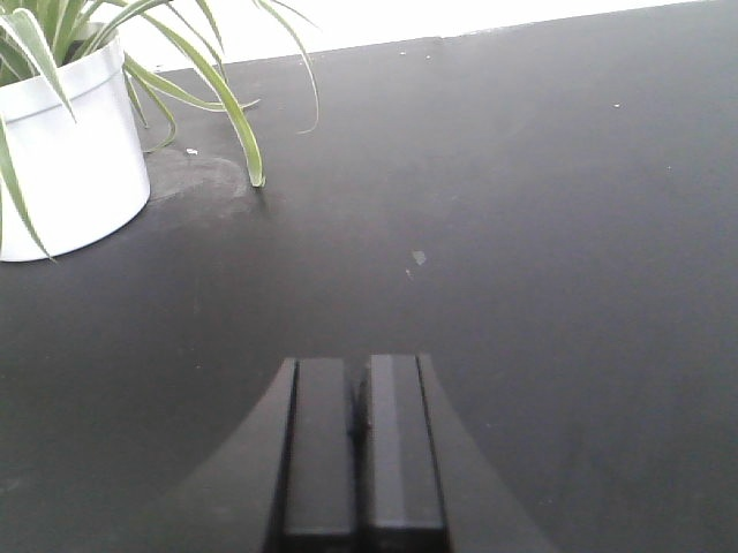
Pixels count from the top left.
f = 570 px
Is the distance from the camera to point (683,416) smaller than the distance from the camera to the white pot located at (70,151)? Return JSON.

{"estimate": true}

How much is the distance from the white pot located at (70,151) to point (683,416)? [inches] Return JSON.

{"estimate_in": 15.7}

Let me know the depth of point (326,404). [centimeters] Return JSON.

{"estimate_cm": 10.2}

